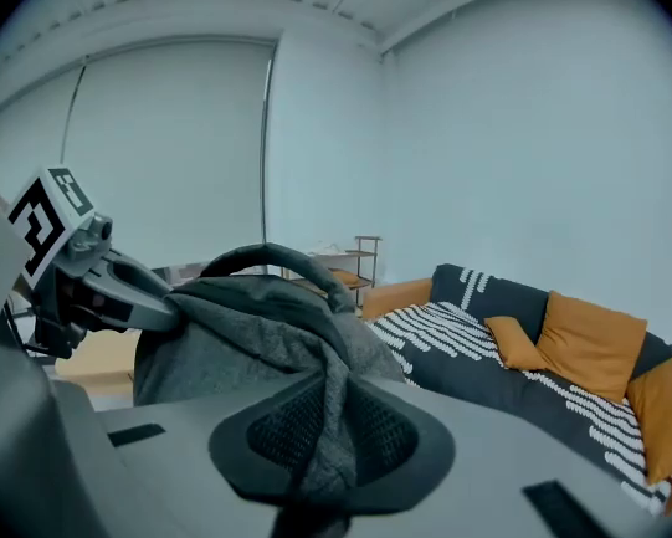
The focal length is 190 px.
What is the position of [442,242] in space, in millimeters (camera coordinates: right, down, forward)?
(916, -231, 1491)

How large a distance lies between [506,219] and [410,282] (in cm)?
83.9

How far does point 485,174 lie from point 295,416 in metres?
1.699

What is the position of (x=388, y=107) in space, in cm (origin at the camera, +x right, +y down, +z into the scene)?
(58.4, -182.9, 173.4)

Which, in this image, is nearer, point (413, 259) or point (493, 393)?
point (493, 393)

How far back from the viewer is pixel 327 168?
1671 millimetres

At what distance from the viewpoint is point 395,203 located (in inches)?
74.32

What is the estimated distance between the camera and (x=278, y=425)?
0.247ft

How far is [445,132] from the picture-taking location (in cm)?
129.6

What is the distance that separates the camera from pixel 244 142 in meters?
1.498

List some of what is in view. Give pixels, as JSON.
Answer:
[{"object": "bag", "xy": [246, 327]}]

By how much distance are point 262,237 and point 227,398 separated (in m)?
1.887

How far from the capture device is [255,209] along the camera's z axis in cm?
170.4

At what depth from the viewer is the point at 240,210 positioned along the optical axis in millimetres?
1643

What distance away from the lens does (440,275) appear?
1451mm

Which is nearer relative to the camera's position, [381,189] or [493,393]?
[493,393]

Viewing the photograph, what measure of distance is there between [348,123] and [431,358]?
2.112m

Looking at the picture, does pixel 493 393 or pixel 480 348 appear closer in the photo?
pixel 493 393
